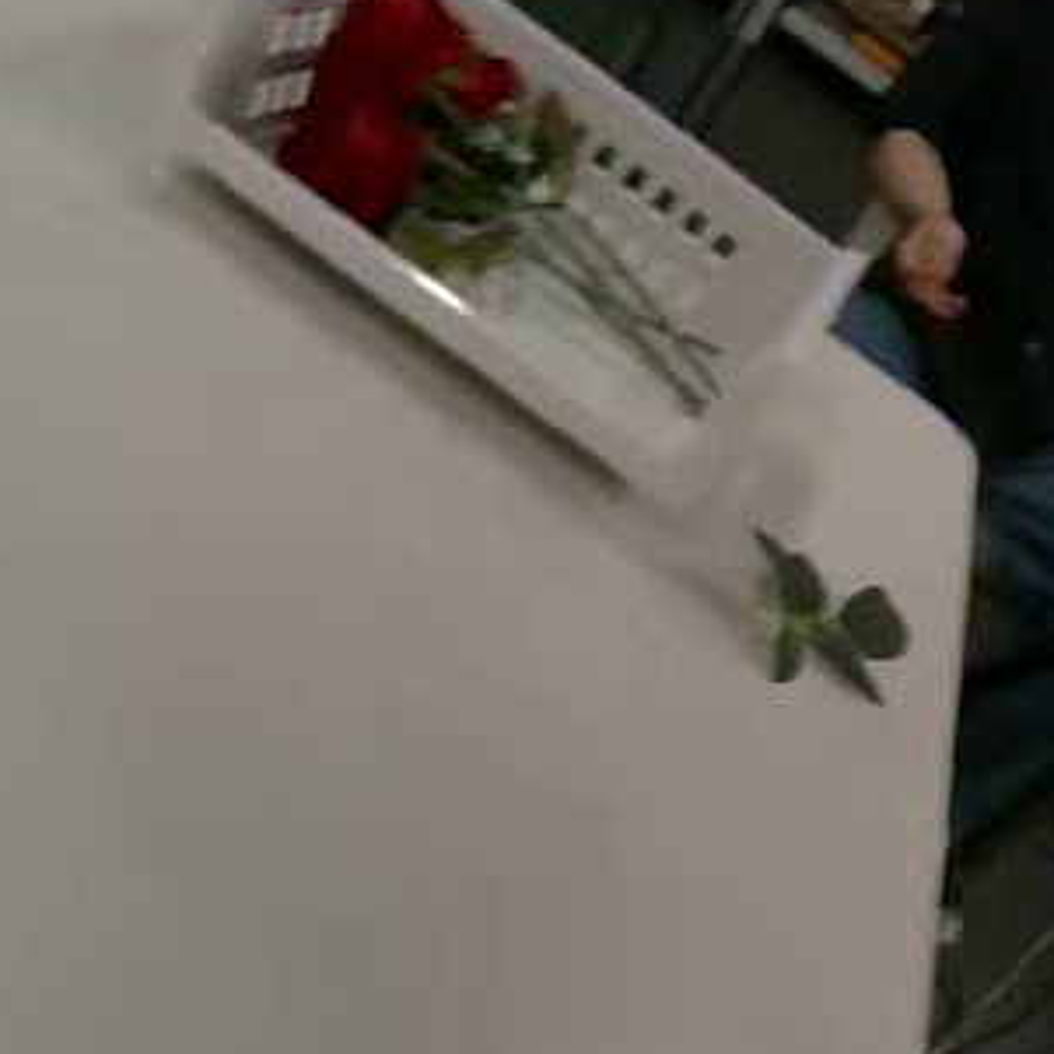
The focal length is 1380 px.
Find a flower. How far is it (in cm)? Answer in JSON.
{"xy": [365, 166], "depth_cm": 74.1}
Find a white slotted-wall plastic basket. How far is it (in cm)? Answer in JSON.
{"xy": [730, 267], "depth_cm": 92.4}
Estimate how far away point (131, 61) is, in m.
0.82
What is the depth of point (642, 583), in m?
0.72
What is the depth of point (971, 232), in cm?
171.0
